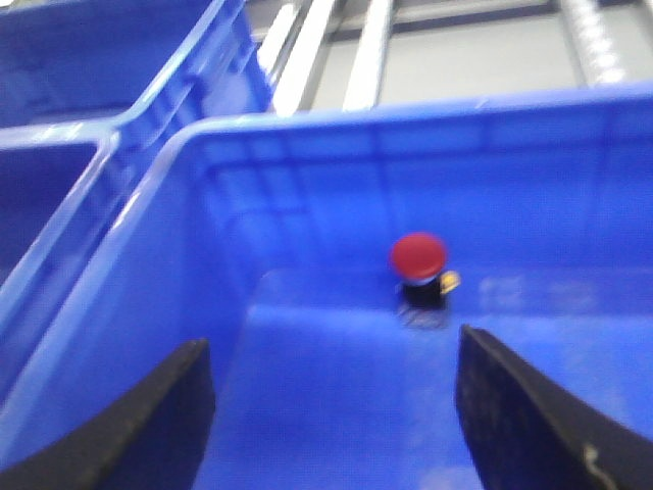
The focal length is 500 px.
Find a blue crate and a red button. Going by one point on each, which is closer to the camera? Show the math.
Blue crate: pixel (250, 242), depth: about 41.5 cm
Red button: pixel (418, 255), depth: about 33.3 cm
Depths: 33.3 < 41.5
Answer: red button
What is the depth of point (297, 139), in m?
0.333
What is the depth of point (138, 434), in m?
0.077
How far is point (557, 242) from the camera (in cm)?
36.2
